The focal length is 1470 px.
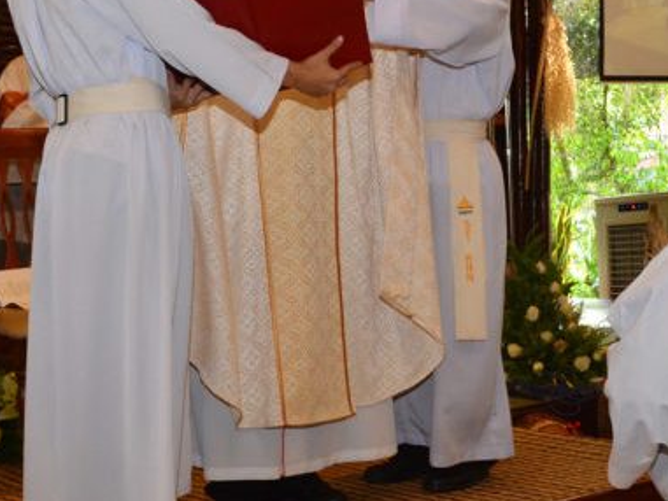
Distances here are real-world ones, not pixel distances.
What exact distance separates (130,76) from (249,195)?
2.04ft

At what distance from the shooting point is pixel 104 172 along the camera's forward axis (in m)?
3.28

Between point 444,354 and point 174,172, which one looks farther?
point 444,354

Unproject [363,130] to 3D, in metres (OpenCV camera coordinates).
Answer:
(0.09, -0.34, 4.12)

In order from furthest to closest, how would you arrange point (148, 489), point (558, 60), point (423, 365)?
point (558, 60)
point (423, 365)
point (148, 489)

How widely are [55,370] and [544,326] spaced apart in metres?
3.36

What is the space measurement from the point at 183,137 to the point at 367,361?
794 mm

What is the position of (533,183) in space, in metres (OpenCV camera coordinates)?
(1.23, -0.42, 8.98)

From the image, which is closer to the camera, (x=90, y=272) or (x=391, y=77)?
(x=90, y=272)

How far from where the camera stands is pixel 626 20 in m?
11.2

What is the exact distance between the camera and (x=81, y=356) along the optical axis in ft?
10.7

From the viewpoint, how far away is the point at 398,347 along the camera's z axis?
13.4ft

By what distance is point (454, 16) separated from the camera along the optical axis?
3941mm

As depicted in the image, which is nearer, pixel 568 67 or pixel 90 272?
pixel 90 272

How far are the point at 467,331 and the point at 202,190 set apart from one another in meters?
0.91

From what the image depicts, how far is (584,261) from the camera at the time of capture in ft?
46.1

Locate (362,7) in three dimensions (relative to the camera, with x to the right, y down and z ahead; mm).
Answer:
(67, -567, 3436)

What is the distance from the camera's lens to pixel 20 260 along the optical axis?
20.0ft

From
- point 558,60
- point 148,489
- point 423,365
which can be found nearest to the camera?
point 148,489

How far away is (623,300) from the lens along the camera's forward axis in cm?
233

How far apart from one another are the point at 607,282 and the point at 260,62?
7984mm

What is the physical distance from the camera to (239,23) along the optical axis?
337 cm

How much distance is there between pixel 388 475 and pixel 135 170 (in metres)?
1.53
